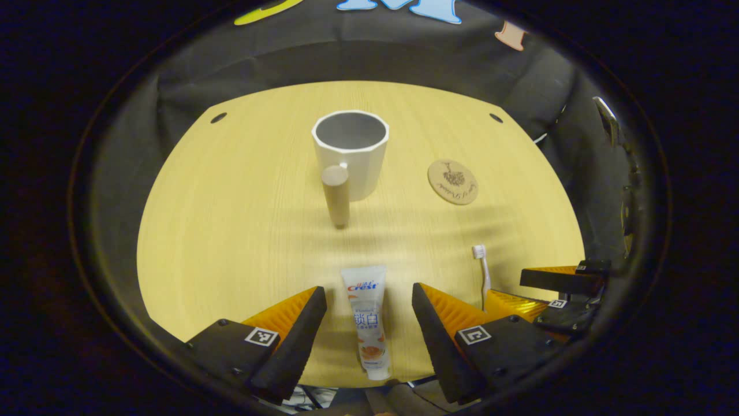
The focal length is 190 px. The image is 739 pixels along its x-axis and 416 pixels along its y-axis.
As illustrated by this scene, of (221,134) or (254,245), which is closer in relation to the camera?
(254,245)

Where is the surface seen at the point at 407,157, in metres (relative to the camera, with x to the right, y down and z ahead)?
(0.066, -0.106, 0.296)

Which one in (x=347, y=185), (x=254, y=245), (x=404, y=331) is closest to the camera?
(x=347, y=185)

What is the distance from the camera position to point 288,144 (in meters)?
0.285

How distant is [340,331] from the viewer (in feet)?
0.540

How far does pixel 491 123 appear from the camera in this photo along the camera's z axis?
1.358 ft

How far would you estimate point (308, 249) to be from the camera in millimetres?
207

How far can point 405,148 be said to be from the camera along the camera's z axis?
30.5cm

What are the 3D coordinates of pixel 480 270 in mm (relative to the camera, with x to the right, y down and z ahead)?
(155, 91, 213)

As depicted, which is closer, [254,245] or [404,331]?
[404,331]

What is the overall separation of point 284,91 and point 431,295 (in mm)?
635

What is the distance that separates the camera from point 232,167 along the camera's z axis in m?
0.253

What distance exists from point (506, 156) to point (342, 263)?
1.476 ft

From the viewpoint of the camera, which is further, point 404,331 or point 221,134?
point 221,134

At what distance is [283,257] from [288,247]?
0.016 meters

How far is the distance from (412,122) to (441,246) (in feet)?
0.975

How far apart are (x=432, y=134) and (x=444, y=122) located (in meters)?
0.084

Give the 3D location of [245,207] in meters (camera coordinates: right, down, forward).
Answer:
(-0.177, -0.008, 0.222)

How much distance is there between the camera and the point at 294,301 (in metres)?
0.114

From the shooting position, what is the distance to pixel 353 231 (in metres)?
0.224

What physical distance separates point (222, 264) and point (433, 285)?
27.6 centimetres

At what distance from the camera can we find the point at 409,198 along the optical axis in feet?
0.841

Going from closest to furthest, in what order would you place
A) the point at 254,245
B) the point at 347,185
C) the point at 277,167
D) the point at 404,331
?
the point at 347,185
the point at 404,331
the point at 254,245
the point at 277,167
